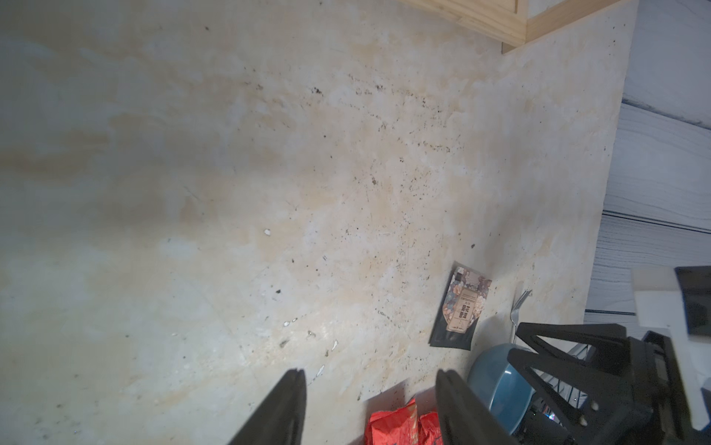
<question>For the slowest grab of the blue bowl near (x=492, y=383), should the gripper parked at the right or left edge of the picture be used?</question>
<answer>Left.</answer>
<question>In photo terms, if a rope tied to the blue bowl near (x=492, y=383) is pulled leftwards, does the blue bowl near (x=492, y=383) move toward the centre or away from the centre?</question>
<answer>Toward the centre.</answer>
